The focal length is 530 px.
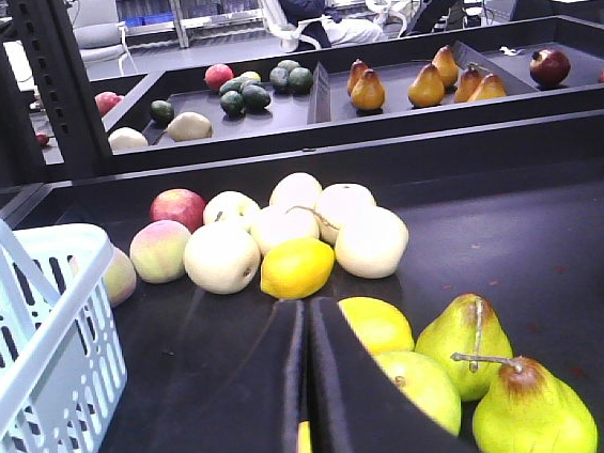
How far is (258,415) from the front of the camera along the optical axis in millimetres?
74

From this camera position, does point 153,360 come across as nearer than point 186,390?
No

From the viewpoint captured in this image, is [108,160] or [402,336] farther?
[108,160]

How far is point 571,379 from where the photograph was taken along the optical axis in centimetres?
44.2

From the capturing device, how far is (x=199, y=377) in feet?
1.66

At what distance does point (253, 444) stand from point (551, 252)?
2.005 ft

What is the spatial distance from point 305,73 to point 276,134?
1.761 ft

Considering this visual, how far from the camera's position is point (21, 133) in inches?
33.90

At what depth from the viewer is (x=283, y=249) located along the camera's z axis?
1.905ft

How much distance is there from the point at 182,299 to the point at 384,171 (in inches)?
14.43

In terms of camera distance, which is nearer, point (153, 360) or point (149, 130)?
point (153, 360)

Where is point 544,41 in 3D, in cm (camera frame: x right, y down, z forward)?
(68.9, -52.8, 149.8)

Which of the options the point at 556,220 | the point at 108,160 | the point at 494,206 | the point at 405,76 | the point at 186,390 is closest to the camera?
the point at 186,390

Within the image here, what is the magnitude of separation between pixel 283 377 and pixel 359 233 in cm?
49.9

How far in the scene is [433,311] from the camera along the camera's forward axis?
0.54 meters

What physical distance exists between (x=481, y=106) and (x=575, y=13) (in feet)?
4.42

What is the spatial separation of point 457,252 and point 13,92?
71.9cm

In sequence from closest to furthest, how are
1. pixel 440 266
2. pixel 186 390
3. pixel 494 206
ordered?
1. pixel 186 390
2. pixel 440 266
3. pixel 494 206

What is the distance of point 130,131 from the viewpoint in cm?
101.3

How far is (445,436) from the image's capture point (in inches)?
2.73

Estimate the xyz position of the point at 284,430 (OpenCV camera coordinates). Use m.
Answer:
(-0.002, 0.026, 0.070)

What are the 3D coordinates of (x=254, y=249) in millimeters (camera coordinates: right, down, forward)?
(-54, 27, 612)

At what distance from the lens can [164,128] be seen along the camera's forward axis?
1263 millimetres
